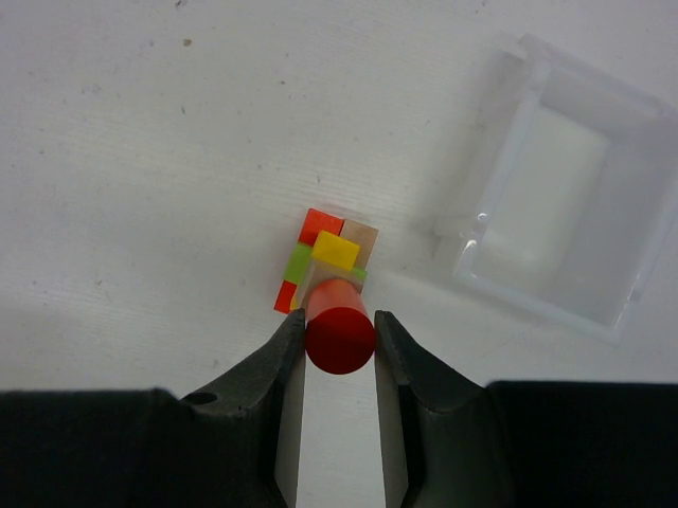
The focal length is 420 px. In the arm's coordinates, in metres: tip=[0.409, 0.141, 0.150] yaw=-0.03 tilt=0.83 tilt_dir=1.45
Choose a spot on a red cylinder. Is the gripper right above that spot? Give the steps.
Red cylinder: at (339, 323)
Where the gripper would land: (343, 310)
Error right in the image ≈ -0.003 m
Error up in the image ≈ -0.002 m
Image right, in the arm's axes = (cos(yaw), sin(yaw)) = (cos(-0.03), sin(-0.03)) = (1.000, -0.030)
Image up, in the arm's axes = (-sin(yaw), cos(yaw)) = (0.030, 1.000)
Move = error right × image right + error up × image up = -0.003 × (1.000, -0.030) + (-0.002) × (0.030, 1.000) = (-0.003, -0.002) m
Target = tip + move = (0.409, 0.141) + (-0.003, -0.002) = (0.406, 0.139) m
Length of the move = √((-0.003)² + (-0.002)²) = 0.004 m
Lined up (within 0.02 m)? 0.004 < 0.02, so yes
